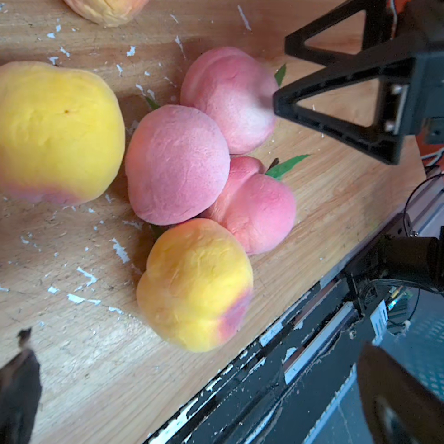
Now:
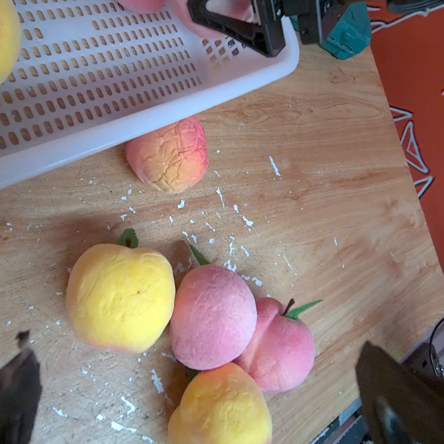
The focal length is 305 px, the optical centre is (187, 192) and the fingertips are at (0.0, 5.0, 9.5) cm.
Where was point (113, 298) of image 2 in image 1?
[30, 117]
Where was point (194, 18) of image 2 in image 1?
out of view
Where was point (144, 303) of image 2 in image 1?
[77, 126]
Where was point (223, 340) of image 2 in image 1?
[189, 179]
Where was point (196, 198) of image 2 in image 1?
[150, 46]
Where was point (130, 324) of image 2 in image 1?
[60, 153]
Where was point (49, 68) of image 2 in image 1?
out of view
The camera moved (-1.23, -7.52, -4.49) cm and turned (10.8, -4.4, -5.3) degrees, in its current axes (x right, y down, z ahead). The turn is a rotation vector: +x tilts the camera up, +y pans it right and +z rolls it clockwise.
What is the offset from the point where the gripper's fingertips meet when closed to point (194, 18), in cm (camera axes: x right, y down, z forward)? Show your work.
Same point in image 1: out of view, so can't triangulate
Depth by eye ~ 23.4 cm
Right of the camera ~ 0.5 cm
Down from the camera ~ -12.5 cm
Offset = (right, down, depth) - fingertips = (0.5, -12.5, 23.4) - (0.0, 5.0, 9.5) = (0.5, -17.5, 13.9) cm
Is that point where the fingertips would close? no
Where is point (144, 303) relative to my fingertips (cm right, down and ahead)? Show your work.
Same point in image 1: (77, 126)
Lens distortion: small, but non-square pixels can throw off triangulation
Depth by eye ~ 20.4 cm
Right of the camera ~ -2.9 cm
Down from the camera ~ 7.0 cm
Offset = (right, down, depth) - fingertips = (-2.9, 7.0, 20.4) - (0.0, 5.0, 9.5) = (-2.9, 2.0, 10.9) cm
Is that point where the fingertips would close? no
